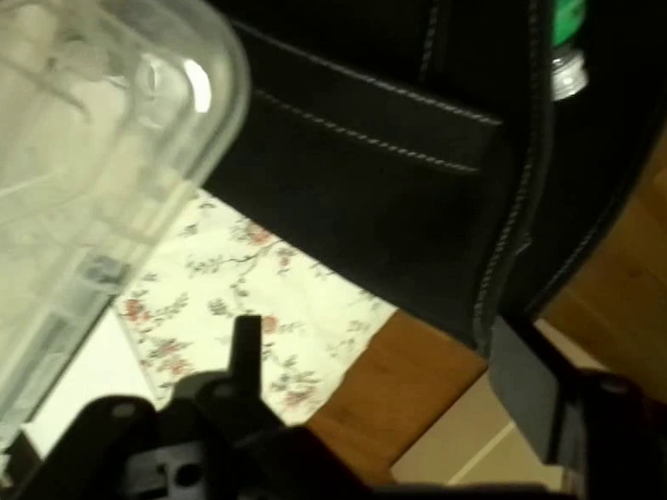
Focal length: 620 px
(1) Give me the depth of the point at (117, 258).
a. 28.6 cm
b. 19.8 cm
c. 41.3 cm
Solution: a.
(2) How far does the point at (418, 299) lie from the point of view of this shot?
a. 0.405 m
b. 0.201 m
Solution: a.
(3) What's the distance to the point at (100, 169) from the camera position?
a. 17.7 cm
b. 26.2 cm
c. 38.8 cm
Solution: b.
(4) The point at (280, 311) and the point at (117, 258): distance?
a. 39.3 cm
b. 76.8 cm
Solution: a.
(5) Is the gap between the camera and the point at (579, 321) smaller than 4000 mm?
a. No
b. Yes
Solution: b.
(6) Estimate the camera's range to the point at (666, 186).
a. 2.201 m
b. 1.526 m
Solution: a.
